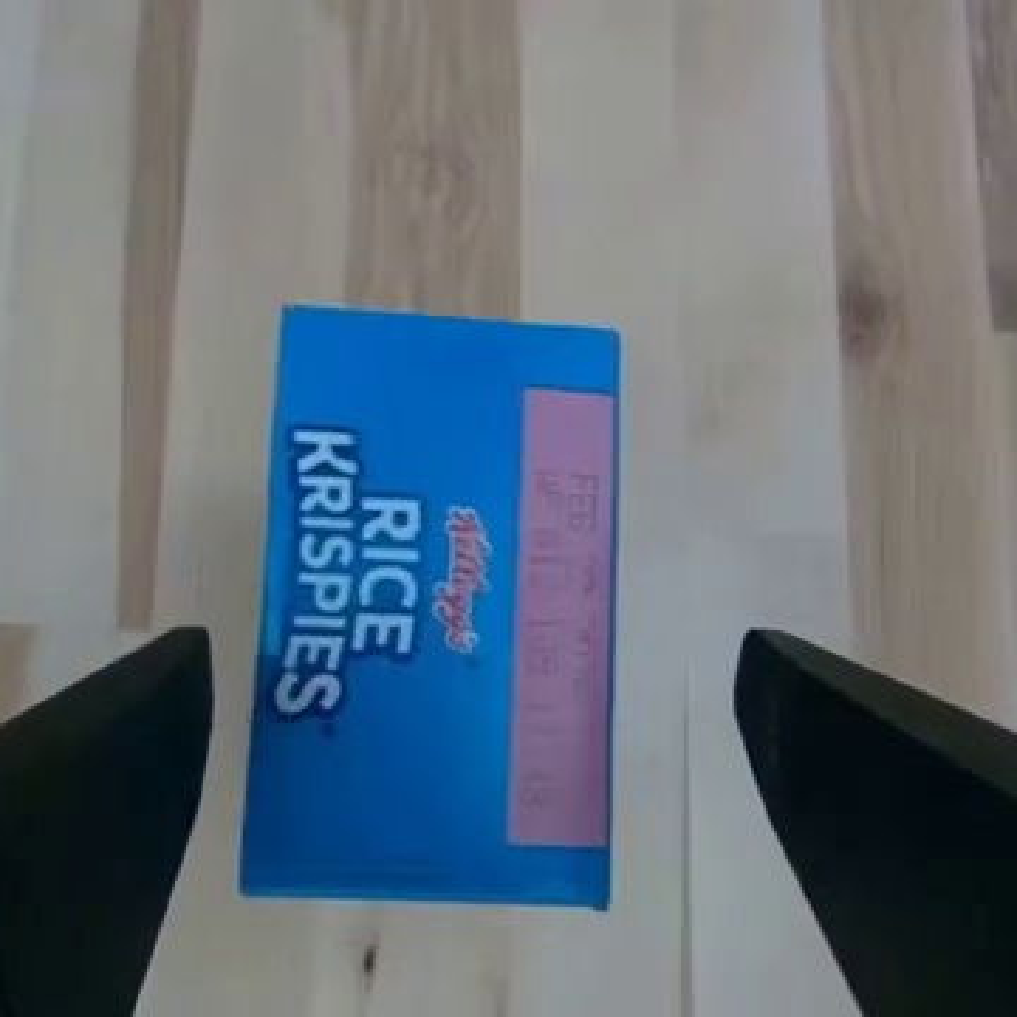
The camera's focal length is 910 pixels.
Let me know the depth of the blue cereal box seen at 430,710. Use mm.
Approximately 106 millimeters.
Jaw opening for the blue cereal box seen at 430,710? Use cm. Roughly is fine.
I'd estimate 4 centimeters.
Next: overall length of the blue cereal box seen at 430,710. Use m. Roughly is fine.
0.07 meters or so.
